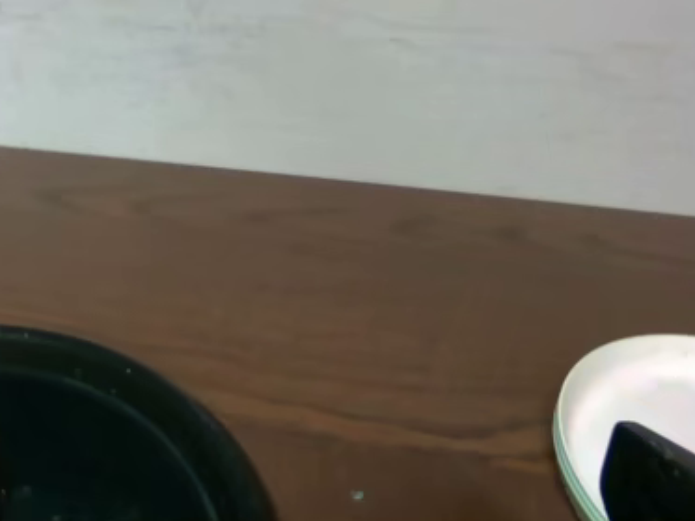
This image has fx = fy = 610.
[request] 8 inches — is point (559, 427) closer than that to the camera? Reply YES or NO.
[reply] NO
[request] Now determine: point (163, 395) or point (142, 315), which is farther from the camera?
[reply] point (142, 315)
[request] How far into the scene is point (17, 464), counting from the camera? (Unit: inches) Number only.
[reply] 11.2
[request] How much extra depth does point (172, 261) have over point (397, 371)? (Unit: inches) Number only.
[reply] 3.5
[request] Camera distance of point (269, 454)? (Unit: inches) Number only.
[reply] 12.2
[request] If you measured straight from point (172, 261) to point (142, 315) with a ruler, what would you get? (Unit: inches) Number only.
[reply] 2.8
